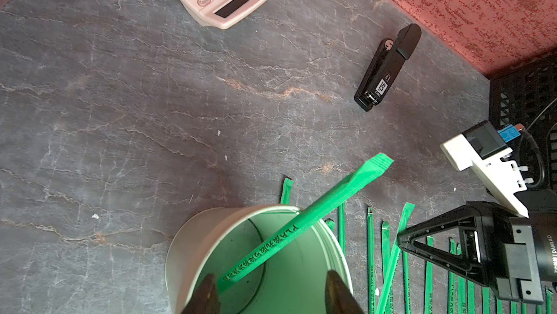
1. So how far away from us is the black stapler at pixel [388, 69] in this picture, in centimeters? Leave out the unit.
39.2
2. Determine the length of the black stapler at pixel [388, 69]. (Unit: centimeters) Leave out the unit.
15.1
